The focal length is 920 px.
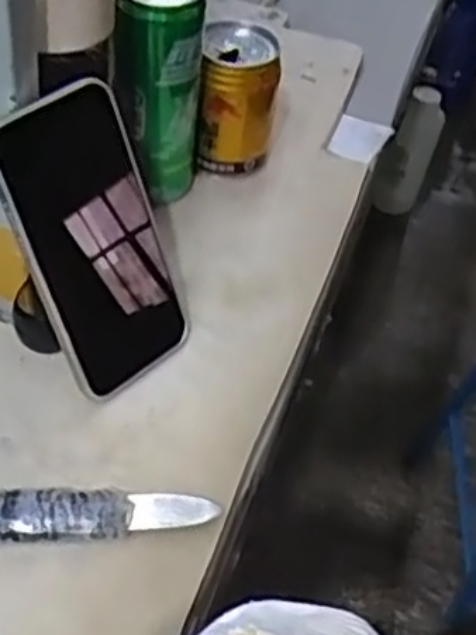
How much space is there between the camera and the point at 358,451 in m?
1.378

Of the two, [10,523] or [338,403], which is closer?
[10,523]

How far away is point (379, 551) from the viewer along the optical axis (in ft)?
4.191

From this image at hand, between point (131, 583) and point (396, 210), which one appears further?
point (396, 210)

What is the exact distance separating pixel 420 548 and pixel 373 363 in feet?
1.103

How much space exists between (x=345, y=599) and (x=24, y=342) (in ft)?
2.767

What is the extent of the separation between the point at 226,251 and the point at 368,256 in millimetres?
1114

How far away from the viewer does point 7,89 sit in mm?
450

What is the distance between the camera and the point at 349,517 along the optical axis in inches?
51.23

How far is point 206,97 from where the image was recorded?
2.025ft

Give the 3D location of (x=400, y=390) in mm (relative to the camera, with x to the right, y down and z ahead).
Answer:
(261, 119, 1475)

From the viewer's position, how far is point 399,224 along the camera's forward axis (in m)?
1.753

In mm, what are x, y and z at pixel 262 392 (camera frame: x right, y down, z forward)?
(15, 46, 556)

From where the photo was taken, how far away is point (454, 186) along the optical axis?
1.928 m

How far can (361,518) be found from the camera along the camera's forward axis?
1.304 m

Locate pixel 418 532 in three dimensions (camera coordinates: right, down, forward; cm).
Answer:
(26.1, 31.1, 131.0)

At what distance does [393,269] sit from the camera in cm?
170.1

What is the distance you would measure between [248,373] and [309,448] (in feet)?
2.662

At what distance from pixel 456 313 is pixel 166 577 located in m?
1.318

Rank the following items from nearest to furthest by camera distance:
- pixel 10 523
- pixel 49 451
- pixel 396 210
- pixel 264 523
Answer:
pixel 10 523
pixel 49 451
pixel 264 523
pixel 396 210

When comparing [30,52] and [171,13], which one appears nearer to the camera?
[30,52]

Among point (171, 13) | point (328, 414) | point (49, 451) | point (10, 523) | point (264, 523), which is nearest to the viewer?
point (10, 523)

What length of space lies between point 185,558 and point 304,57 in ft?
1.527
